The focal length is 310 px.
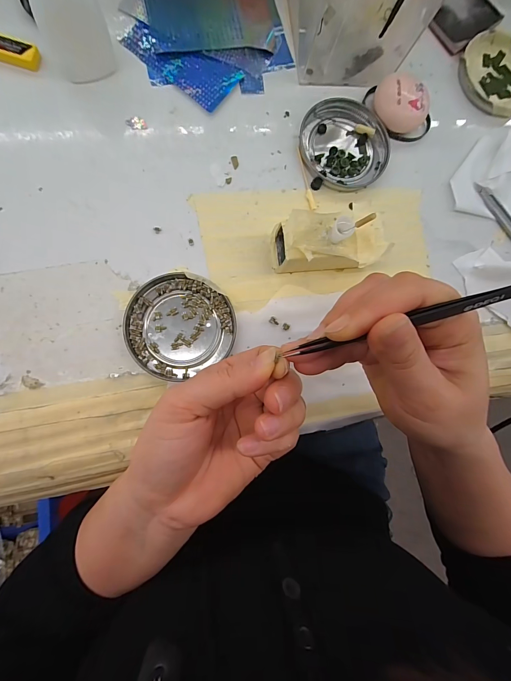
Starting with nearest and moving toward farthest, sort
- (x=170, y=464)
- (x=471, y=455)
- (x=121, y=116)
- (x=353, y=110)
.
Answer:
(x=170, y=464)
(x=471, y=455)
(x=121, y=116)
(x=353, y=110)

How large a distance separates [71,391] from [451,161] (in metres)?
0.378

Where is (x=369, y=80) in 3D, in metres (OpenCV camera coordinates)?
(0.103, -0.234, 0.276)

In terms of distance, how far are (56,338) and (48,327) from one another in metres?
0.010

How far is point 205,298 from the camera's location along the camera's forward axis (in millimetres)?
237

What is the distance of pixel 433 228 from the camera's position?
0.277 metres

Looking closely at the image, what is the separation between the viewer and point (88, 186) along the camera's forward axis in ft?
0.774

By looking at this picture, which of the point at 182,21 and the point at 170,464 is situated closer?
the point at 170,464

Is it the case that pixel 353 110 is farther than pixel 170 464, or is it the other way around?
pixel 353 110

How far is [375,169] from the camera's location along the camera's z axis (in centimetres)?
27.1

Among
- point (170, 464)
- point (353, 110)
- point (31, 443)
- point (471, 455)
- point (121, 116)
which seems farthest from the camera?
point (353, 110)

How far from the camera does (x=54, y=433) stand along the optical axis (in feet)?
0.689

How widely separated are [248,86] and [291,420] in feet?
0.914

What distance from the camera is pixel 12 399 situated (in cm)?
21.4

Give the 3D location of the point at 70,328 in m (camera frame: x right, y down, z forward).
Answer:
(-0.135, -0.009, 0.224)

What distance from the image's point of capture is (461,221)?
281mm

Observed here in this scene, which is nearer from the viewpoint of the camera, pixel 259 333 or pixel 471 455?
pixel 471 455

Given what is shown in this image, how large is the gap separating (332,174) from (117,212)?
181 mm

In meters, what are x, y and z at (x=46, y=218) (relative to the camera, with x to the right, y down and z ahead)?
(-0.156, -0.091, 0.229)

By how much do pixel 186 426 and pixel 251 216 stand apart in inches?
7.00

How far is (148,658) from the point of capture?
0.484 ft

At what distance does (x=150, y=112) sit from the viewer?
0.813ft

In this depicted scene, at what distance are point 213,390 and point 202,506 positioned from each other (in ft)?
0.227
